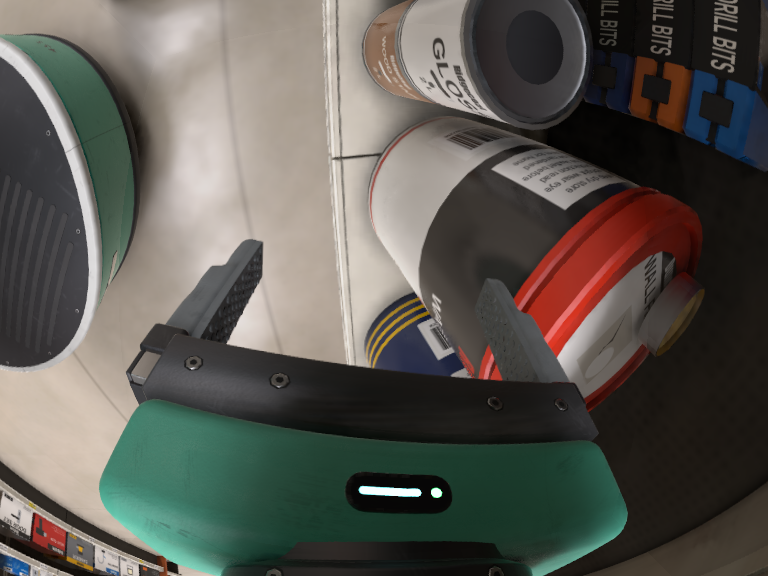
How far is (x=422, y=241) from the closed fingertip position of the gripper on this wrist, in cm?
20.4

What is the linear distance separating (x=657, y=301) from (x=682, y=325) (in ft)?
0.295

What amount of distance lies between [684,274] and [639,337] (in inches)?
3.20

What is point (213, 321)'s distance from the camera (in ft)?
0.333

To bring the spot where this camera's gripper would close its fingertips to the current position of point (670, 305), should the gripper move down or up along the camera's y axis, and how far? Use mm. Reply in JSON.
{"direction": "down", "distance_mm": 22}

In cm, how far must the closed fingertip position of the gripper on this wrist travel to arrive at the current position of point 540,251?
13.5

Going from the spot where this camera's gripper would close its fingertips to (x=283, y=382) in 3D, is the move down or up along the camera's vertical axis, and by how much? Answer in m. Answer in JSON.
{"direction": "down", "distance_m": 0.026}

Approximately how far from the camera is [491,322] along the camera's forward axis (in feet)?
0.499

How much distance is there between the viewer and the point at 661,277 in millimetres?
244

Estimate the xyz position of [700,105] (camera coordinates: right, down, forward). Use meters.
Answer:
(0.253, -0.146, 0.155)

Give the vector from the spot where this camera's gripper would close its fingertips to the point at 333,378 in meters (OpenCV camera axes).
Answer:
(-0.007, 0.026, -0.091)

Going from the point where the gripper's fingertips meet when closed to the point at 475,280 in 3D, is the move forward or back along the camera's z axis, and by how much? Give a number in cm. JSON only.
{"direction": "forward", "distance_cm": 11.1}

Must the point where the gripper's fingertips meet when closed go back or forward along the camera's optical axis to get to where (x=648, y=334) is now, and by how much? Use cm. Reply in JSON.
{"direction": "forward", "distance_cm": 9.4}

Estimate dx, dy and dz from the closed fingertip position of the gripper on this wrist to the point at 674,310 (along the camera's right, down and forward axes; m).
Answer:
(0.273, 0.026, 0.066)

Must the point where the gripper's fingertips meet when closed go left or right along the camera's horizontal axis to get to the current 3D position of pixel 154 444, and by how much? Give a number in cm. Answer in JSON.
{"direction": "left", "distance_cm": 3.7}

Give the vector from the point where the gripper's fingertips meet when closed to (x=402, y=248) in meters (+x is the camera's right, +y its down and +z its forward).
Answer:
(0.027, -0.043, 0.249)

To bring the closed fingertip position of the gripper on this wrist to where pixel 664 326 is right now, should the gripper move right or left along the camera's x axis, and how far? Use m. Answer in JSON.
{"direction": "right", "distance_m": 0.267}

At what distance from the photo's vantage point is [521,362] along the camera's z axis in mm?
119

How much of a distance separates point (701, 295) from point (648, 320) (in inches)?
3.36

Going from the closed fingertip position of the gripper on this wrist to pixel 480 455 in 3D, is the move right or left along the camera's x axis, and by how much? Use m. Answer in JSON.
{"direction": "right", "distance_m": 0.024}
